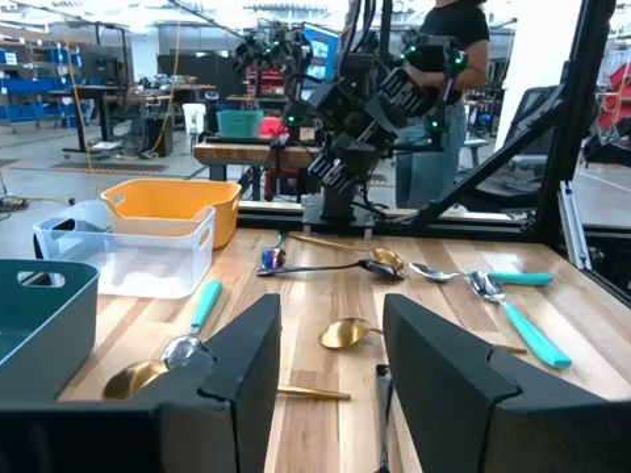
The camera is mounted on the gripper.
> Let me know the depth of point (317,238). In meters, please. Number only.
0.729
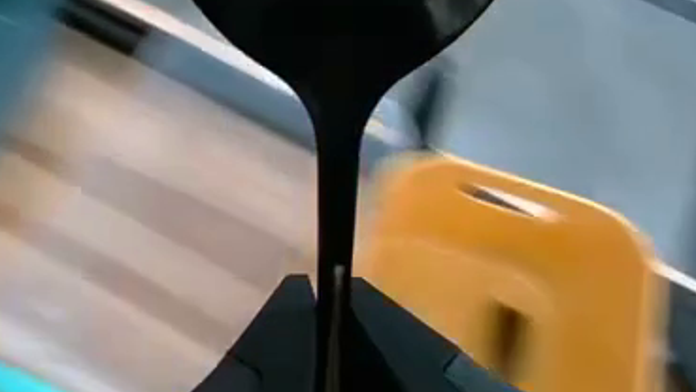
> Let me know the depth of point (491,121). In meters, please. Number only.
1.479
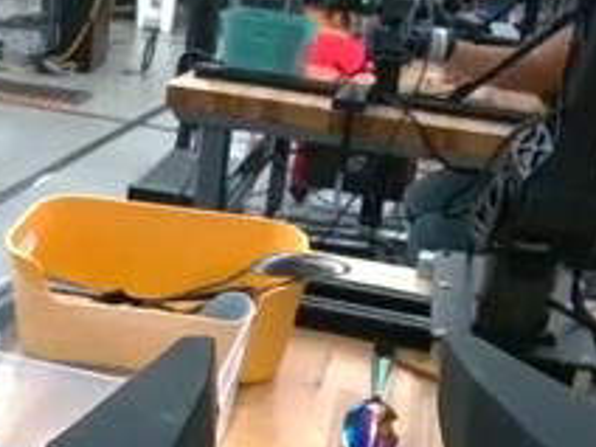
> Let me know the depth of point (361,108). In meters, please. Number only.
1.734
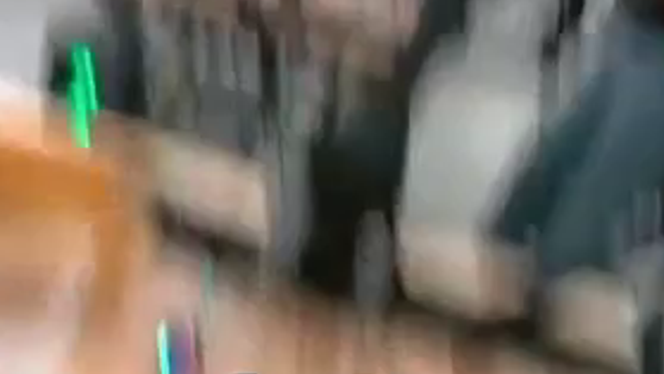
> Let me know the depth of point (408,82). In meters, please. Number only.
0.685
